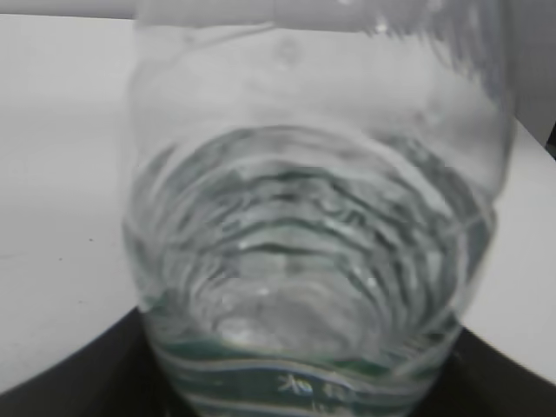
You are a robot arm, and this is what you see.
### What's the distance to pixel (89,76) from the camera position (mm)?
298

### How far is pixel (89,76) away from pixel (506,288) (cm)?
28

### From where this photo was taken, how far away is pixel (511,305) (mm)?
181

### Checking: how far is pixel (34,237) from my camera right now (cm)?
18

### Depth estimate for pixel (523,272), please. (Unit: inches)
8

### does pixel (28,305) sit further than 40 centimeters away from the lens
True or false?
false

